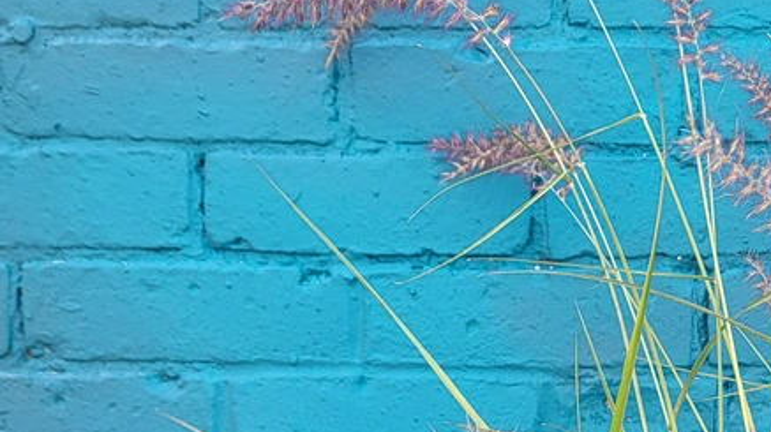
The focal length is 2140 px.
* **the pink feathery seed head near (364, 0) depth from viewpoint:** 125 cm
